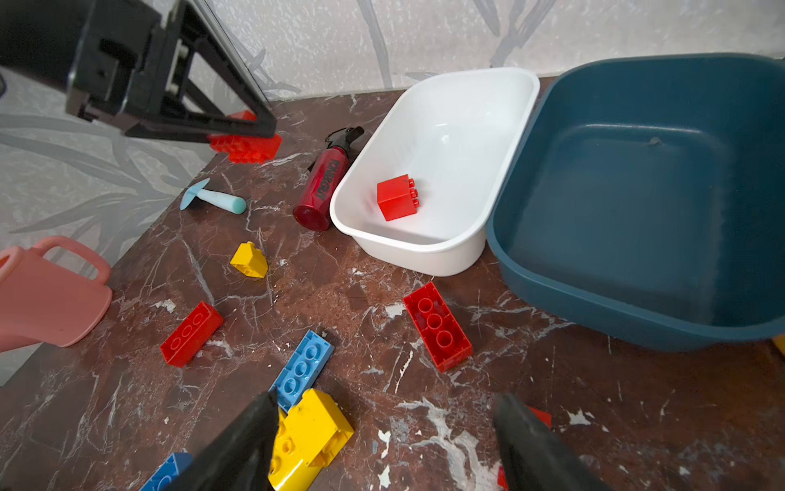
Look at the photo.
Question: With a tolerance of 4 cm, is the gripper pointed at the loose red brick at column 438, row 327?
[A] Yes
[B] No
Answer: B

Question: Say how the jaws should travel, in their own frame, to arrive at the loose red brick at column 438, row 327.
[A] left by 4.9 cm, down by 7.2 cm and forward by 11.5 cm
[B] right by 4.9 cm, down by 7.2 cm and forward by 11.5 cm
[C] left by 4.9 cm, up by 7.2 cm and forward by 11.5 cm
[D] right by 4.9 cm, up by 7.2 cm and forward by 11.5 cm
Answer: B

